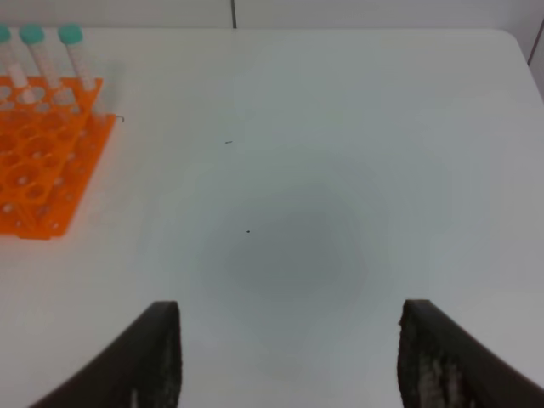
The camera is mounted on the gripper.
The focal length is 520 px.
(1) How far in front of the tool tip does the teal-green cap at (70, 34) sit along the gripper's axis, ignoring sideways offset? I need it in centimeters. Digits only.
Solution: 40
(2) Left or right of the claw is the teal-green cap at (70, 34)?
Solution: left
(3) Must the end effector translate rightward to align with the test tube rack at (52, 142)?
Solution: no
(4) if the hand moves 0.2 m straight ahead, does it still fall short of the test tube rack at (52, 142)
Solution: yes
